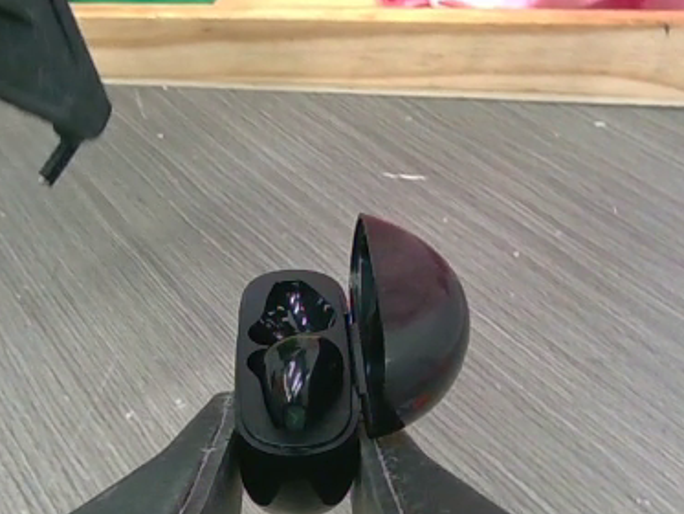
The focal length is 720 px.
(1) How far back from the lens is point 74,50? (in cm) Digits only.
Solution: 20.6
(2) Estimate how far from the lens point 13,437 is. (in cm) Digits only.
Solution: 30.2
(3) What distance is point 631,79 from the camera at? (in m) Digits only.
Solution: 0.437
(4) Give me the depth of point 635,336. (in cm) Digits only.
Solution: 32.5
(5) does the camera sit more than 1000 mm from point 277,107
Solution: No
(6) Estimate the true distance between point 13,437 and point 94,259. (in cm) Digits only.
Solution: 11.0
